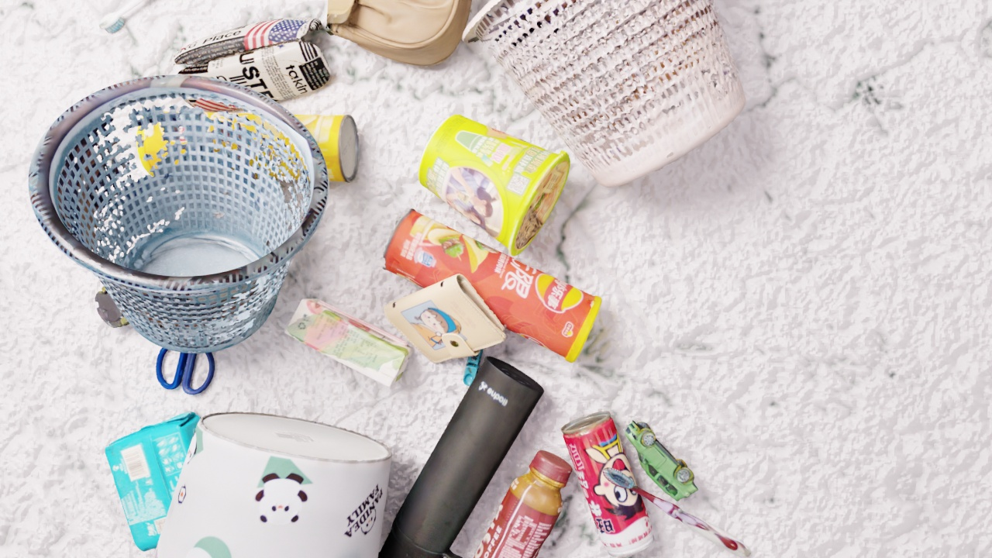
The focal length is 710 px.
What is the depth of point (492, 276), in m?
0.676
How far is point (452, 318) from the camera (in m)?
0.694
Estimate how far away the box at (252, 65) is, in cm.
74.9
